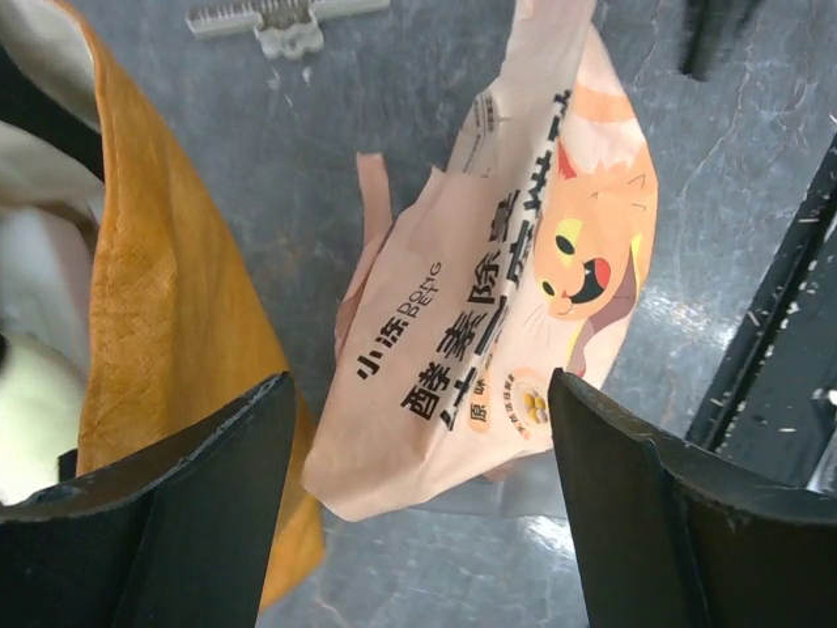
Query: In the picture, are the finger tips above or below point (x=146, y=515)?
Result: In the picture, the finger tips are above point (x=146, y=515).
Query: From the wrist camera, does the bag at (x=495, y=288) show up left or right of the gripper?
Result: That's right.
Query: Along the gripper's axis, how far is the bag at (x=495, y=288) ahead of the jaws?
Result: 7.5cm more.
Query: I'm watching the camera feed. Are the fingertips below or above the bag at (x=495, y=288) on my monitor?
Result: In the image, the fingertips are below the bag at (x=495, y=288).
